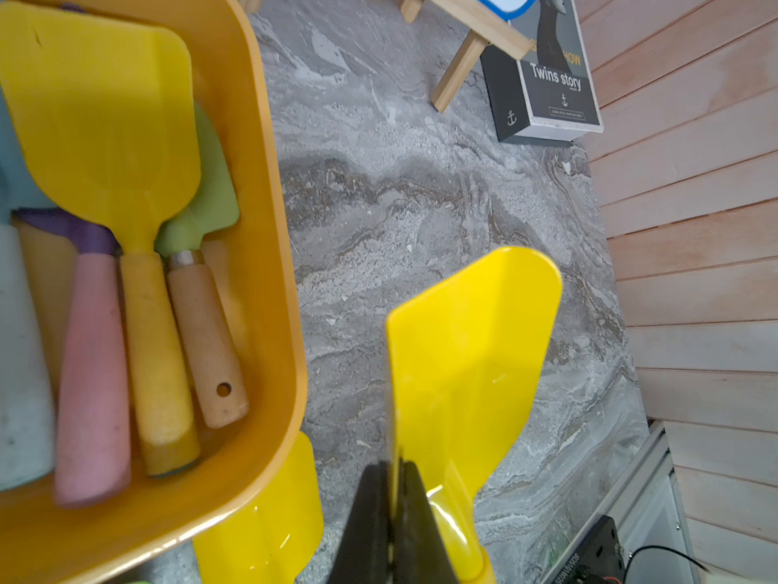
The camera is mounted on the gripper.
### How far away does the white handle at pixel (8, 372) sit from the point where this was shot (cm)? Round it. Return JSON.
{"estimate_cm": 14}

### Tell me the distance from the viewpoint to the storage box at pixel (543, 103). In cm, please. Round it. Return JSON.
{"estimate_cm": 38}

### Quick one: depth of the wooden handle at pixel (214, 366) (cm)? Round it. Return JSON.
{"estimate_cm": 18}

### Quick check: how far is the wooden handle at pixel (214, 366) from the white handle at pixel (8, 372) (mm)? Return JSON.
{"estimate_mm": 75}

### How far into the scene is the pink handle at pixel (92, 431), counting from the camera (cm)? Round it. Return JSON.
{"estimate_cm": 15}

